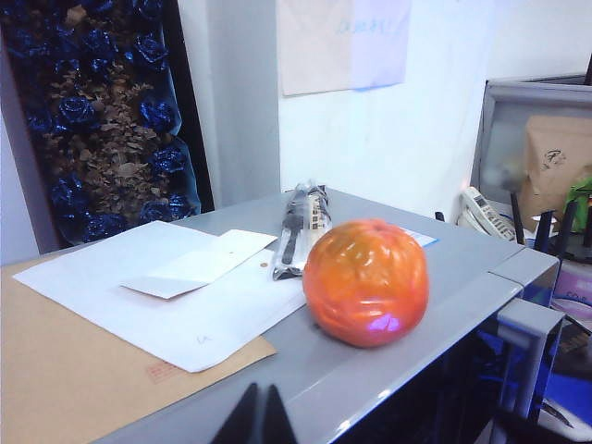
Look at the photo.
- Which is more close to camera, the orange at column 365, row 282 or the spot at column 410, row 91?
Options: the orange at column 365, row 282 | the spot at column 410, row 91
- the orange at column 365, row 282
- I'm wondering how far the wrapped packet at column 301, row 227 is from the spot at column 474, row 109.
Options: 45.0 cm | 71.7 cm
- 71.7 cm
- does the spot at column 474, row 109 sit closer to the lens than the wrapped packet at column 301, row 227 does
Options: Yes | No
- No
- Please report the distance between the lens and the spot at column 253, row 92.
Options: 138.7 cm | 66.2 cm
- 66.2 cm
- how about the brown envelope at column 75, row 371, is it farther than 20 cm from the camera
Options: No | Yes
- Yes
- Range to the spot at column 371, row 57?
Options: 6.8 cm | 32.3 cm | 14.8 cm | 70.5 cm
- 70.5 cm
